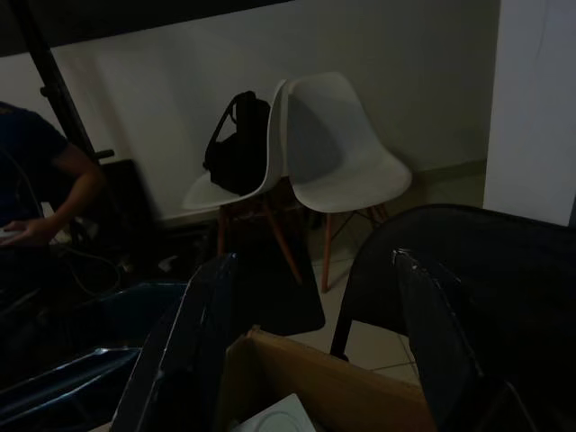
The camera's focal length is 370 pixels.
Operator: Which object has the greater depth, the surface at (x=292, y=376) or the surface at (x=436, y=328)?
Robot: the surface at (x=292, y=376)
Operator: What's the front-to-back distance from the surface at (x=286, y=408) to the surface at (x=31, y=239), relative to the camera?
Robot: 653 mm
Operator: does the surface at (x=329, y=214) exceed 2000 mm in distance from the camera
Return a boolean.
Robot: false
Operator: From the camera, how far is the surface at (x=300, y=344)?
Robot: 443 mm
